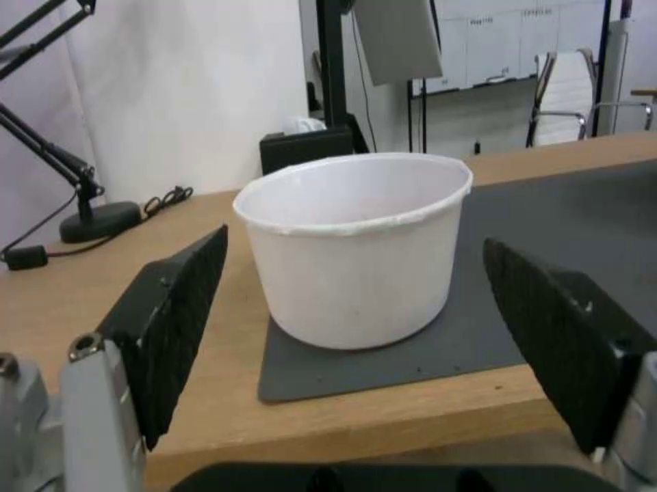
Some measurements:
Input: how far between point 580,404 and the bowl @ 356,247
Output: approx 161 millimeters
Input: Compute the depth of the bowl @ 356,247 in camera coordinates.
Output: Depth: 233 millimeters.
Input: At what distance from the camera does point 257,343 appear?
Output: The camera is 312 millimeters from point 257,343.
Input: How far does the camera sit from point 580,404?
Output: Approximately 80 millimeters.
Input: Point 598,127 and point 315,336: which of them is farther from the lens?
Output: Looks like point 598,127.
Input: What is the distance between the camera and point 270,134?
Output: Looks like 805 millimeters.
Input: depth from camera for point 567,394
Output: Somewhere near 84 millimeters.
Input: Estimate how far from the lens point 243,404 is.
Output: Approximately 251 millimeters.
